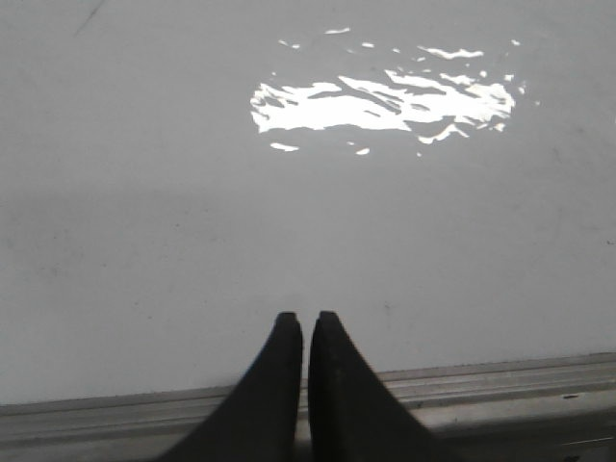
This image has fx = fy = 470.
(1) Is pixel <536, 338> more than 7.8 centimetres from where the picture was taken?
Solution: Yes
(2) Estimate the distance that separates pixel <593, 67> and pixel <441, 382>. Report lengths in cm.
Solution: Best guess: 14.5 centimetres.
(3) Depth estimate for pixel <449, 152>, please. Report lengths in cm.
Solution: The depth is 19.0 centimetres.
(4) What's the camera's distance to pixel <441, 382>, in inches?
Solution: The camera is 6.6 inches from pixel <441, 382>.
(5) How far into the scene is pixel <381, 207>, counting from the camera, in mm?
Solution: Pixel <381, 207> sits about 184 millimetres away.
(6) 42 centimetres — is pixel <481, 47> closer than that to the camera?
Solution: Yes
